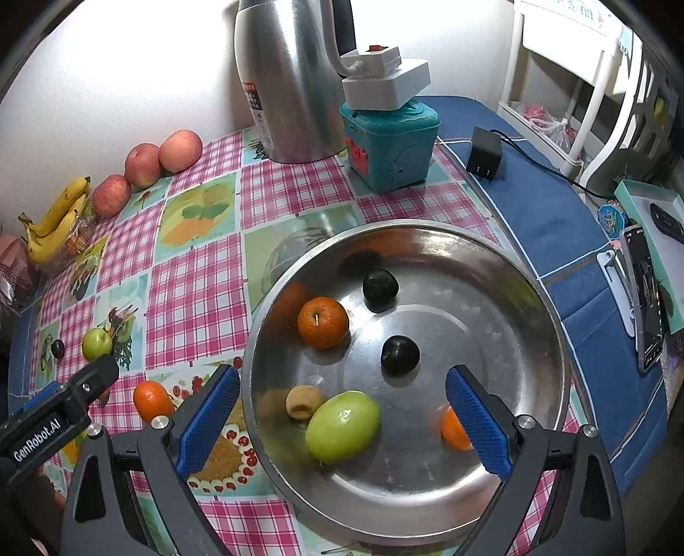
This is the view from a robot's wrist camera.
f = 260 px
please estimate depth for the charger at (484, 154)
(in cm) Somewhere near 23.3 cm.
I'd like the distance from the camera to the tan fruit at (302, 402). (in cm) Depth: 15.8 cm.
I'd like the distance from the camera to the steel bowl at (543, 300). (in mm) Roughly 156 mm.
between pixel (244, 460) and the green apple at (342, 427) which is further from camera Pixel (244, 460).
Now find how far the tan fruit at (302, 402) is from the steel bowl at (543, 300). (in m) approx 0.191 m
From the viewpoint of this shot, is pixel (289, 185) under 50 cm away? Yes.
